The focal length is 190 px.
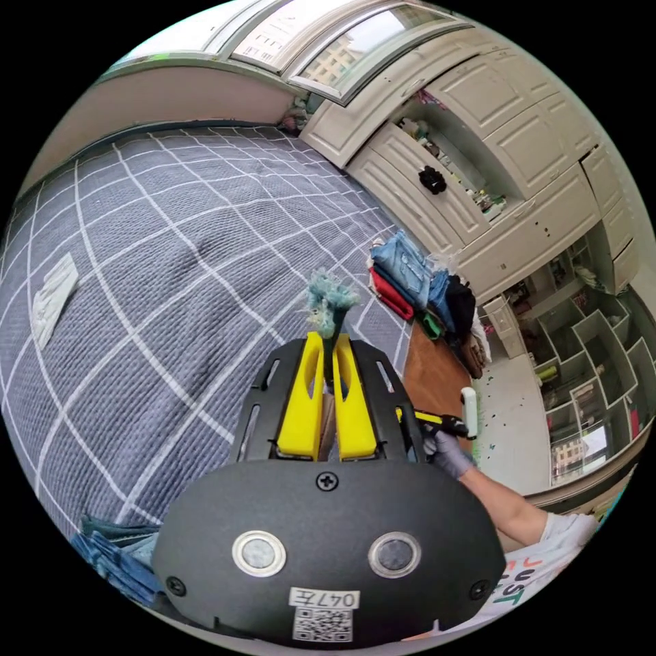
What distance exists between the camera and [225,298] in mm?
508

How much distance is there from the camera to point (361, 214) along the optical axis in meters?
1.517

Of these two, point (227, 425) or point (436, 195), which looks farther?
point (436, 195)

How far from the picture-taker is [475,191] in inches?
56.34

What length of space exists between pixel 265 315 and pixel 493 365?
3.668 m

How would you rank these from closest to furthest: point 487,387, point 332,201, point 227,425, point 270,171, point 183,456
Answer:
point 183,456, point 227,425, point 270,171, point 332,201, point 487,387

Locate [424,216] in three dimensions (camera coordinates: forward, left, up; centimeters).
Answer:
(173.4, -103.5, 127.3)

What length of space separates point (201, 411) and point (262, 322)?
0.298m

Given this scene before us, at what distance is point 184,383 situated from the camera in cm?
35.7

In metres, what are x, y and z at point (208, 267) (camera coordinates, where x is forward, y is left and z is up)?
(0.518, 0.382, 0.206)

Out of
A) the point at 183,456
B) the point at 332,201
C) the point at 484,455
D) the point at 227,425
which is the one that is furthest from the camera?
the point at 484,455

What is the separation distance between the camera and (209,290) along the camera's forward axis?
0.483 meters

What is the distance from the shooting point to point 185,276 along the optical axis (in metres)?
0.461

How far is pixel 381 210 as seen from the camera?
6.154 ft

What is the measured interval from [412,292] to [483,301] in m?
1.760

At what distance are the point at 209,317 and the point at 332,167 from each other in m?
2.161

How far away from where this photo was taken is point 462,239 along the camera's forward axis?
1.702m

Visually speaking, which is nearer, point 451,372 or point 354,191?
point 451,372

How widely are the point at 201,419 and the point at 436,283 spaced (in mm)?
1432

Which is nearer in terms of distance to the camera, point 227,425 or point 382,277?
point 227,425

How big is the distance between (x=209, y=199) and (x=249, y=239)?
29.1cm

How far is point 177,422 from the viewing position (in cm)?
31.2

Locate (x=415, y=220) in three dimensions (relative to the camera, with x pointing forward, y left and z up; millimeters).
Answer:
(1807, -953, 1248)
